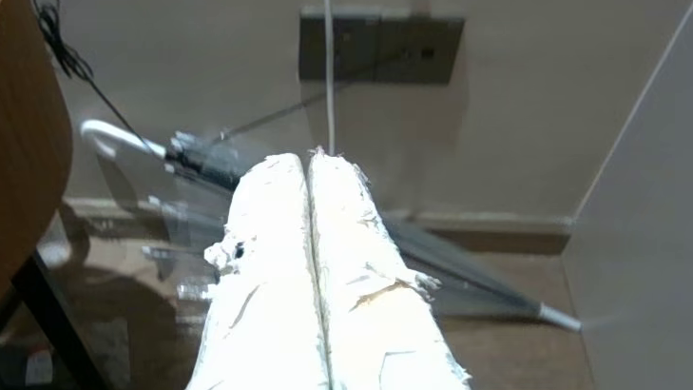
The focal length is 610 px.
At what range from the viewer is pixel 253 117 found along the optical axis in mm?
764

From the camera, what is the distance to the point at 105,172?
0.827 metres

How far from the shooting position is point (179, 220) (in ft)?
2.568

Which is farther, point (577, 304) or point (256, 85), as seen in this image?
point (577, 304)

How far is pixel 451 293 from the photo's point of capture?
34.12 inches

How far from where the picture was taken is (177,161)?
0.760m

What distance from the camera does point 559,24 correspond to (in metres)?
0.682

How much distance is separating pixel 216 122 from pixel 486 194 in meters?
0.391

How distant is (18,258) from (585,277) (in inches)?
29.74

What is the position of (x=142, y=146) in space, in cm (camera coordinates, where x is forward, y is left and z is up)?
(76.6, 26.8, 6.2)

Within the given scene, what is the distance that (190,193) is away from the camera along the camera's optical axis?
31.39 inches

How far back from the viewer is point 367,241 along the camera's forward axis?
97mm

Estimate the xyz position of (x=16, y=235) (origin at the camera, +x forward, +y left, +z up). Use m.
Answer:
(0.369, 0.215, -0.026)

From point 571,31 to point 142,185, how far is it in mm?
570

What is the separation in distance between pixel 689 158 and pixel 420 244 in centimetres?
31.4

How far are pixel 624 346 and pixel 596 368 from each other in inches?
3.24

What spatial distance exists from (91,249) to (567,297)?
2.329 feet

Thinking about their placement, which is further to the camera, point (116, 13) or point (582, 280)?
point (582, 280)

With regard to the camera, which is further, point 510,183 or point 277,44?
point 510,183

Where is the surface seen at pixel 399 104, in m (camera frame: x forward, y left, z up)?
(0.758, -0.059, 0.108)

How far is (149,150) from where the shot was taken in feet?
2.517
